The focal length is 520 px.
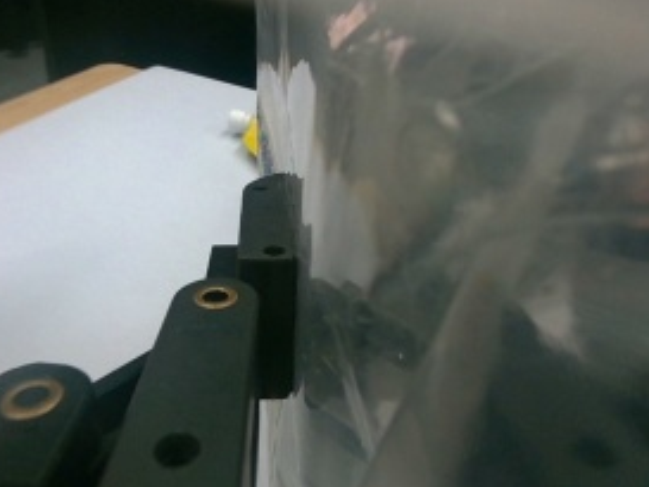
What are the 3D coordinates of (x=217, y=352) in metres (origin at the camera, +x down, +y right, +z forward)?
(0.014, -0.014, 0.067)

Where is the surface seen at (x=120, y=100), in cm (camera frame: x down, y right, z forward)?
(-15.8, -22.6, 55.3)

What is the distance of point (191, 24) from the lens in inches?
43.89

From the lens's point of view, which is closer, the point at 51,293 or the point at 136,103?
the point at 51,293

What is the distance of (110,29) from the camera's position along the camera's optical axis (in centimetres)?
128.7

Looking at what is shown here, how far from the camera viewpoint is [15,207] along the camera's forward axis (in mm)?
376

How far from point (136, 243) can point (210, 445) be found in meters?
0.331

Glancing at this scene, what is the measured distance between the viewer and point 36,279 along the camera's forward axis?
1.043 ft

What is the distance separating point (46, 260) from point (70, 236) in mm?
28

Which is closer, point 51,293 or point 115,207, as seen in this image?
point 51,293

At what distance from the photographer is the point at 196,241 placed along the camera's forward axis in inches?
14.57

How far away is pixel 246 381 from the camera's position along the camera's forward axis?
62mm

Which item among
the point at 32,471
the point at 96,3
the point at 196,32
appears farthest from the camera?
the point at 96,3

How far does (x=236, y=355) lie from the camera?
66 millimetres

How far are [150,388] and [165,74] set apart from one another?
64.2cm

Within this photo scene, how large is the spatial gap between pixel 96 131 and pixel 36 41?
7.916 feet

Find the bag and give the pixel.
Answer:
[517,267]

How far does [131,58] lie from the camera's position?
4.183ft
